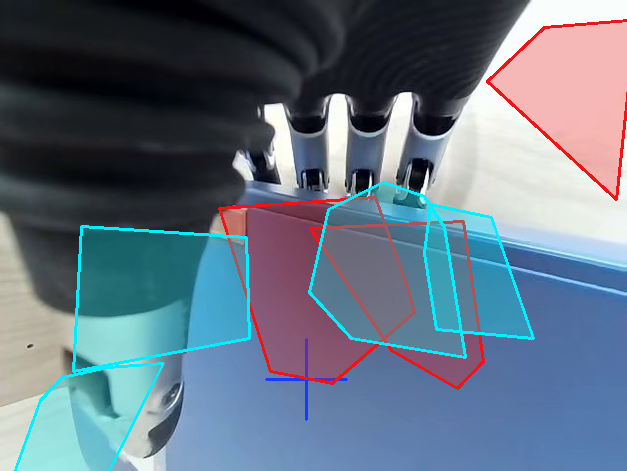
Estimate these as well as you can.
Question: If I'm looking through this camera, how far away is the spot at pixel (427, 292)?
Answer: 4.0 inches

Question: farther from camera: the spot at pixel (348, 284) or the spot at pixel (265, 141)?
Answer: the spot at pixel (348, 284)

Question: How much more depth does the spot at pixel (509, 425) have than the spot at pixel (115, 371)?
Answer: 1.3 inches

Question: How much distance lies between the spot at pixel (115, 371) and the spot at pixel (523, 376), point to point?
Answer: 4.6 inches

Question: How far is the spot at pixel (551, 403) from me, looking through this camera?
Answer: 3.7 inches

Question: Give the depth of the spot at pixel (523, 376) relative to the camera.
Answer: 3.7 inches

